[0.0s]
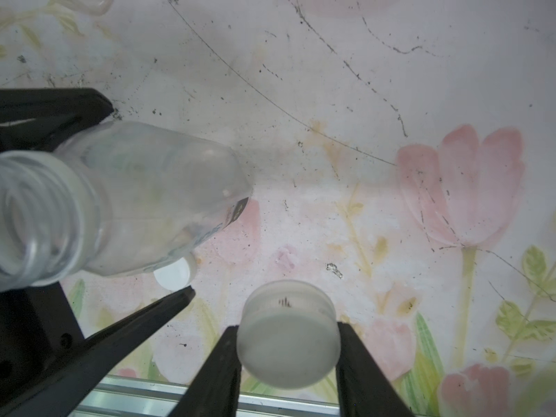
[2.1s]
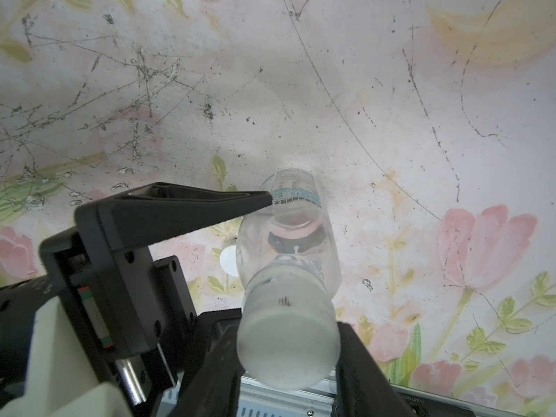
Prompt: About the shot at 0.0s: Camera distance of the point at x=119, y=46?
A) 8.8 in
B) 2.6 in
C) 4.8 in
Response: A

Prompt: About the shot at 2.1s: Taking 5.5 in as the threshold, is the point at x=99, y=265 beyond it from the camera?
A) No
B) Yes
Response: A

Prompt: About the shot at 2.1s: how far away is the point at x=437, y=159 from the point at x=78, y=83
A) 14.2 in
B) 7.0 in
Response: A

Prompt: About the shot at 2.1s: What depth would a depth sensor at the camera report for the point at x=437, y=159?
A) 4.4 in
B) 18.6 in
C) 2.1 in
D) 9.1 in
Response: D

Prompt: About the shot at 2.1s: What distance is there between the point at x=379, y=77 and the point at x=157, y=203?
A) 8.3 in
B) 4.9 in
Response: A

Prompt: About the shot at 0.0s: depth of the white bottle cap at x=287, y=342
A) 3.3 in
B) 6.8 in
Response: A

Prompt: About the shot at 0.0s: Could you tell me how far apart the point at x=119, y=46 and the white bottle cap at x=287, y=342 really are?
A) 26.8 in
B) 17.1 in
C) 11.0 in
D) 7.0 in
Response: C

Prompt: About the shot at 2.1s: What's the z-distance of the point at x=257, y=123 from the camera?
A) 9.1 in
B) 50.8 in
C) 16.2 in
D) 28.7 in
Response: A

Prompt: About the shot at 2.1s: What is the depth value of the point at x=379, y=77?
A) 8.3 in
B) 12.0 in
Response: A

